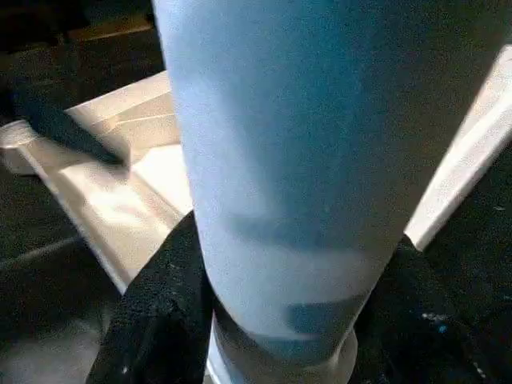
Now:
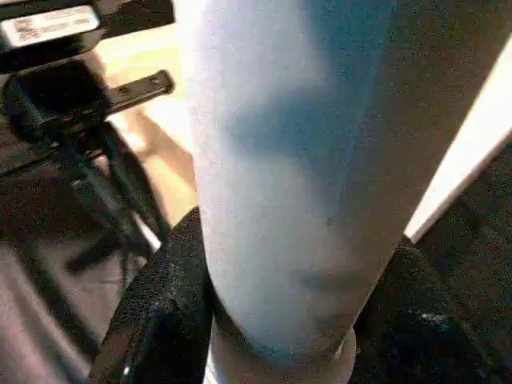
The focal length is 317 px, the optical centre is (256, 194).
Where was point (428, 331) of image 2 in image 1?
on the gripper
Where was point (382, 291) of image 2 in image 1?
on the gripper
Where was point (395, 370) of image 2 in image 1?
on the gripper
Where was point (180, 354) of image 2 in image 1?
on the gripper
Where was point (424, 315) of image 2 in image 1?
on the gripper
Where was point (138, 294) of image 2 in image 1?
on the gripper
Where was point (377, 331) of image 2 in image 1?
on the gripper
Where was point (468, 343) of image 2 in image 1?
on the gripper
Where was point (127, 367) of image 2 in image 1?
on the gripper
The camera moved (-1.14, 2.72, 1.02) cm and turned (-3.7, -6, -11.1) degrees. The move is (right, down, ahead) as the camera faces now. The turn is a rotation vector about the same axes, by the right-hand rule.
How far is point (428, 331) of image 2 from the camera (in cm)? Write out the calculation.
In image 1: it moves with the camera, so can't triangulate
Depth by eye ≈ 6.2 cm
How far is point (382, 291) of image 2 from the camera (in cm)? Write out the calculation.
In image 1: it moves with the camera, so can't triangulate
Depth by eye ≈ 7.2 cm
